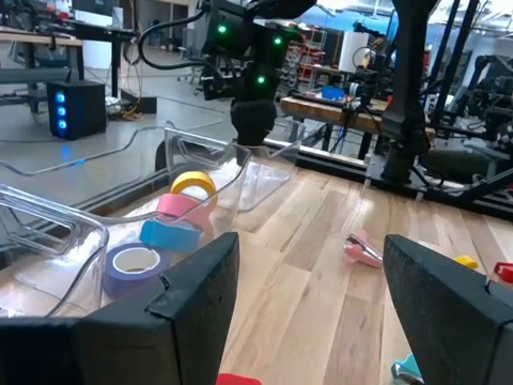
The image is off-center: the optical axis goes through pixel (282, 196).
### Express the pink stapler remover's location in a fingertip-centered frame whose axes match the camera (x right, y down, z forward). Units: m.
(0.094, 0.056, 0.346)

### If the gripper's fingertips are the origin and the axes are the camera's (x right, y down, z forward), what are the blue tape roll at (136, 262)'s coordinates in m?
(-0.152, 0.046, 0.224)

